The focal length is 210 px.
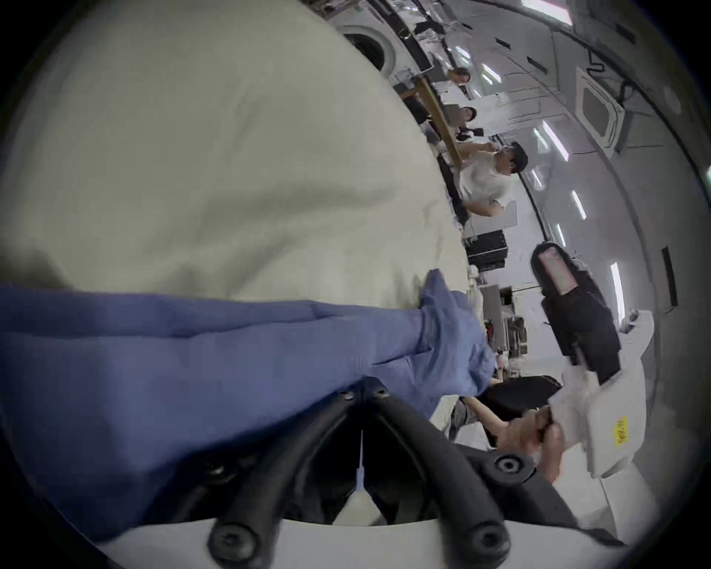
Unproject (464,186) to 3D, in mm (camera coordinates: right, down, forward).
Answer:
(841, -766, 1385)

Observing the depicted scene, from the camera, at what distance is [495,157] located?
1.168 metres

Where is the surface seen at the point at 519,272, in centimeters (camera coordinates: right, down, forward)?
(464.8, -35.1, 481.3)

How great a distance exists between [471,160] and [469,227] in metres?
3.729

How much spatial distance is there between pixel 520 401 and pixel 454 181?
156.3cm

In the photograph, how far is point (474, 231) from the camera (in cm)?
466.9

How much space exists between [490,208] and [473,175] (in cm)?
29.0

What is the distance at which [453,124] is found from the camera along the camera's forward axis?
1410 millimetres

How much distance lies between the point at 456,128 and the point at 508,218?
3520 mm

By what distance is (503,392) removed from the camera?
68.0 cm

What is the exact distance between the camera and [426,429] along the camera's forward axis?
0.062 meters

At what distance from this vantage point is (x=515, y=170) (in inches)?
43.85

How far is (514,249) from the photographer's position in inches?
191.55

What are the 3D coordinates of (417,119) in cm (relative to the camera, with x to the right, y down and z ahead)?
(64.1, -171.0, 167.9)

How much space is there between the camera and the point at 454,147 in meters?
1.320

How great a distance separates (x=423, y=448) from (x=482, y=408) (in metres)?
0.860

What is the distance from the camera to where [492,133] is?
4339 mm
